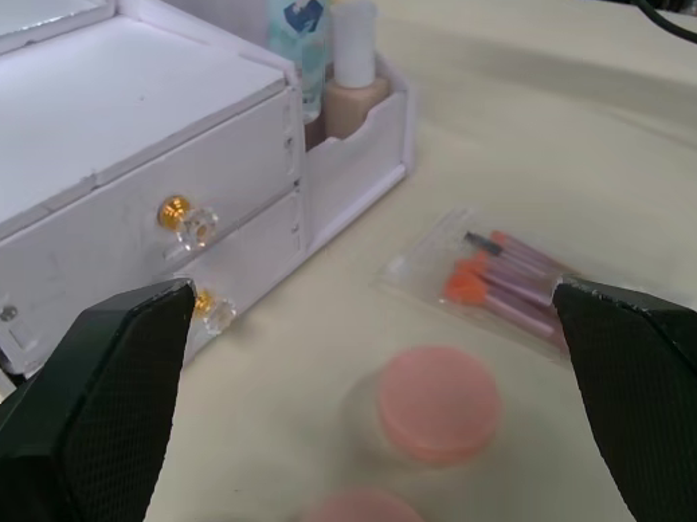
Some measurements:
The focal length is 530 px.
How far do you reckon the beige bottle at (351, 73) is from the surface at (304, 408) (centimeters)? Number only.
19.3
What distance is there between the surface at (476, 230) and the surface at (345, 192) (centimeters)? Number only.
8.9
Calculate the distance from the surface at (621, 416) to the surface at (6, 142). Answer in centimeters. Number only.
22.0
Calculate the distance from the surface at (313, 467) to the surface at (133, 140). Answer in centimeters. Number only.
15.3
